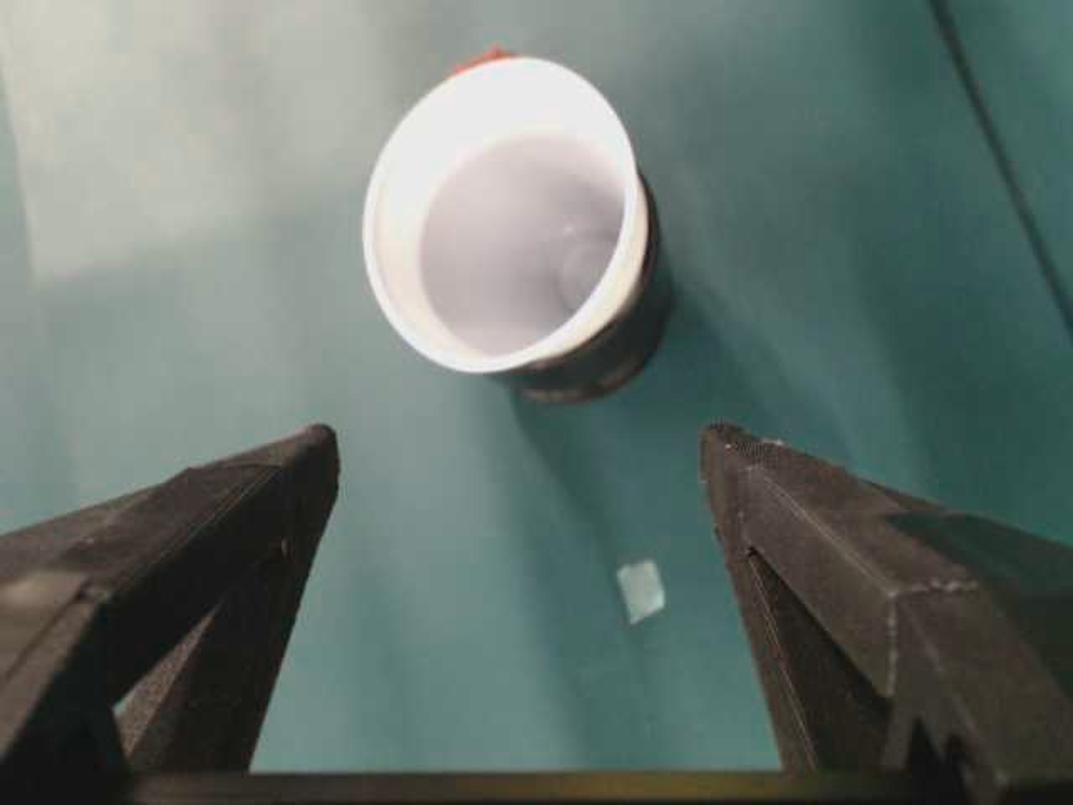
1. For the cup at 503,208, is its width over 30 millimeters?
Yes
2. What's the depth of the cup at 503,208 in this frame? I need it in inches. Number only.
12.7
